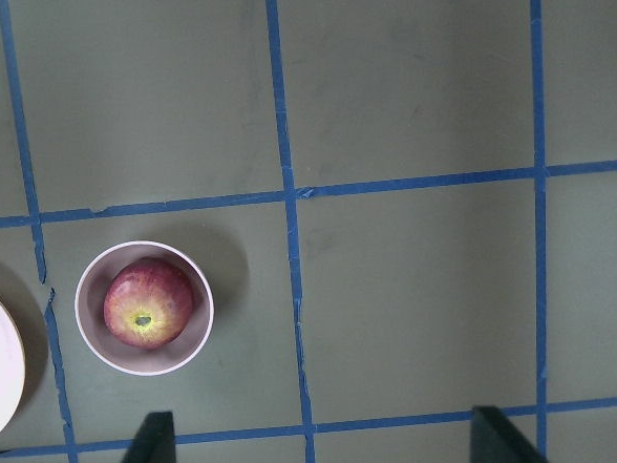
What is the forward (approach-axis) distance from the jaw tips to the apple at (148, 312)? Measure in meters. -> 0.244m.
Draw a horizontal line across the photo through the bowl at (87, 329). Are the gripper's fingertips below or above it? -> The gripper's fingertips appear below the bowl at (87, 329) in the photo.
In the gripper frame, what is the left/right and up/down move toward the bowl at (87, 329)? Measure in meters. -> Go 0.187m left and 0.044m down.
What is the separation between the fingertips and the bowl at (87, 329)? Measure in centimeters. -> Distance is 32.6cm.
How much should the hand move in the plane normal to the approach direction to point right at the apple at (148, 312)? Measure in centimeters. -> You'd move 12.7cm left and 2.4cm down.
